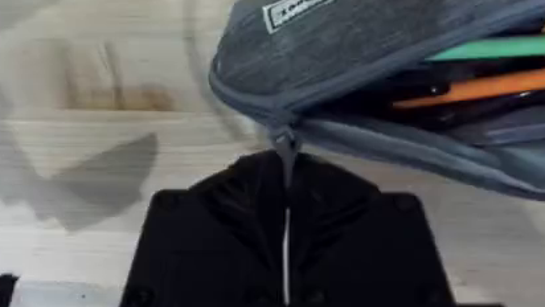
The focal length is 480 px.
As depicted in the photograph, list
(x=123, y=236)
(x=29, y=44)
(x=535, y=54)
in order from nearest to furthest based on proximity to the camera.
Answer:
1. (x=535, y=54)
2. (x=29, y=44)
3. (x=123, y=236)

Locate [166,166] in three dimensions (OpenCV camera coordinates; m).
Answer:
(-0.072, 0.008, 0.329)

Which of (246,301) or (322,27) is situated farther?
(322,27)

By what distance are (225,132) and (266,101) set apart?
99 millimetres

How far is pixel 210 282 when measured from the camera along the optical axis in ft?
0.364

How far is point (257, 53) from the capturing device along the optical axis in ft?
0.753

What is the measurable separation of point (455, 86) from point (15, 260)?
0.333 m

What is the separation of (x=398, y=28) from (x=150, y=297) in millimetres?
144

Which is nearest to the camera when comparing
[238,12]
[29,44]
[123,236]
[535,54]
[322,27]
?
[322,27]

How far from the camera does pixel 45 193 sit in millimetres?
347

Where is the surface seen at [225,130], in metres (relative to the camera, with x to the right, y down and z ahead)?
(-0.031, -0.015, 0.315)

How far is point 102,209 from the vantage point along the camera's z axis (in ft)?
1.136

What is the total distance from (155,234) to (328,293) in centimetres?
4.8

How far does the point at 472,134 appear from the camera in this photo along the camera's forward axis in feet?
0.825

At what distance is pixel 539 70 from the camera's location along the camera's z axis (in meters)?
0.239

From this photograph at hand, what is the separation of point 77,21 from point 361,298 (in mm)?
265

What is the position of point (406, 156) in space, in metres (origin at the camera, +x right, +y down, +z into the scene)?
(0.063, 0.001, 0.227)

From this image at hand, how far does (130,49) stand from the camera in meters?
0.303

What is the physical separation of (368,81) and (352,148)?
0.121ft

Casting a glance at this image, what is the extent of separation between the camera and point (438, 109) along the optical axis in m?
0.251

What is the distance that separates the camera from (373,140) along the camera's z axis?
0.734ft

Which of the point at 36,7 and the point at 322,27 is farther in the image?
the point at 36,7

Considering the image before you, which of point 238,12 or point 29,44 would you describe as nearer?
point 238,12
